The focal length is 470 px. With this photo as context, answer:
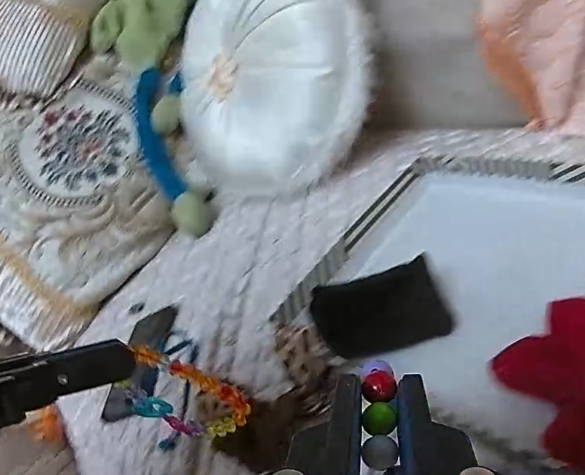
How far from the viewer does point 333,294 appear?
0.339 metres

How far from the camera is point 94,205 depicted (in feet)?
2.393

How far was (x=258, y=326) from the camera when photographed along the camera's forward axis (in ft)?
1.473

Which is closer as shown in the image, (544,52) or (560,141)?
(544,52)

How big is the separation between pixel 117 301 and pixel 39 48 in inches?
19.61

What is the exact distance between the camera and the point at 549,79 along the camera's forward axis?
40.5cm

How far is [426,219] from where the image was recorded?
42.6 centimetres

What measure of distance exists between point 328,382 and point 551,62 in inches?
14.71

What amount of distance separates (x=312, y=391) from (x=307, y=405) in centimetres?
1.0

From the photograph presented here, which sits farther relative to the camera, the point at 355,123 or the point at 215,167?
the point at 215,167

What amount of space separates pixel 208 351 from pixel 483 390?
268 millimetres

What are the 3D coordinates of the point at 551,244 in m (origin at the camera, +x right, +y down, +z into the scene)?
(0.195, 0.003, 0.314)

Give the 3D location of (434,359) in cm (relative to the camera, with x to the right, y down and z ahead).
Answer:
(9.6, 8.3, 29.9)

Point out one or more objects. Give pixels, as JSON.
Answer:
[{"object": "orange bead bracelet", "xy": [209, 387]}]

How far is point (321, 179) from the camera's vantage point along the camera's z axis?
59.8cm

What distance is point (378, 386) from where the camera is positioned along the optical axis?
0.386 ft

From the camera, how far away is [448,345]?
301 millimetres
